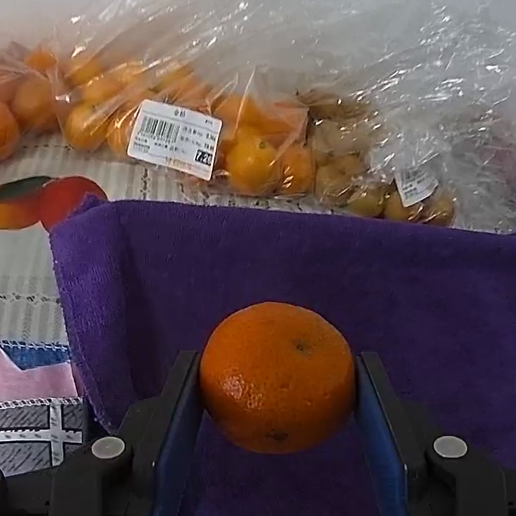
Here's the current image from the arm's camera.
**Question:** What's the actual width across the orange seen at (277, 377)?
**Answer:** 3.9 cm.

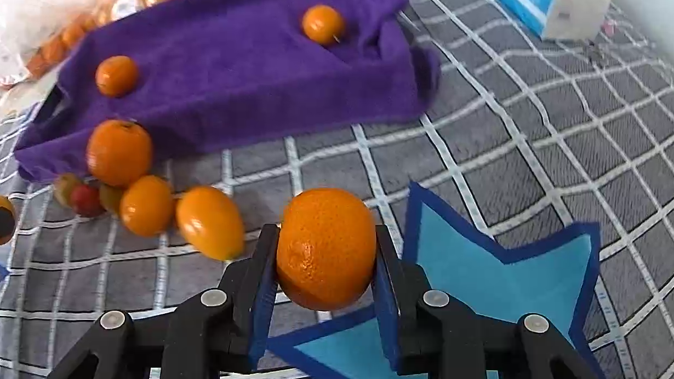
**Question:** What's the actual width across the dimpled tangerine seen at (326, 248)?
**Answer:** 3.1 cm.

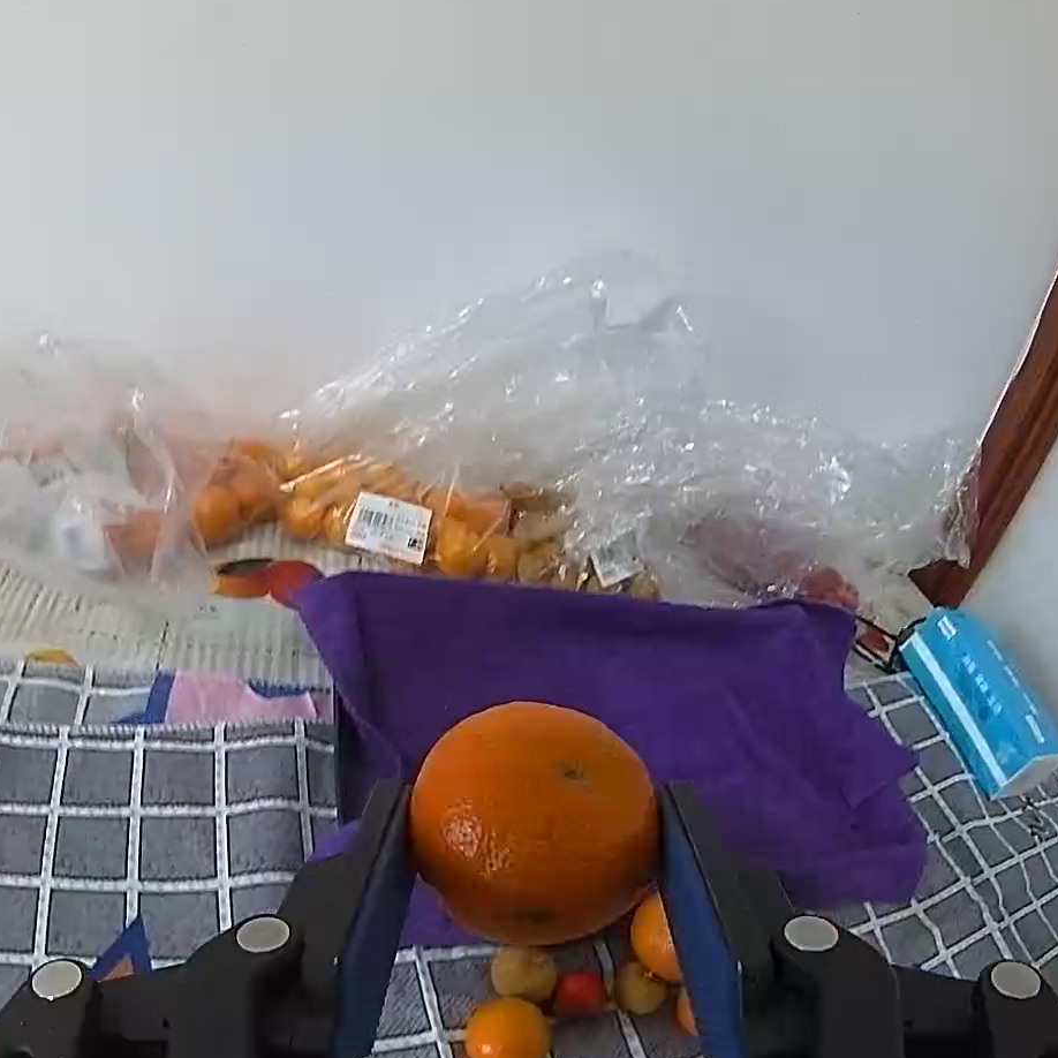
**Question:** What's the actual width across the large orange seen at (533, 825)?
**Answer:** 3.9 cm.

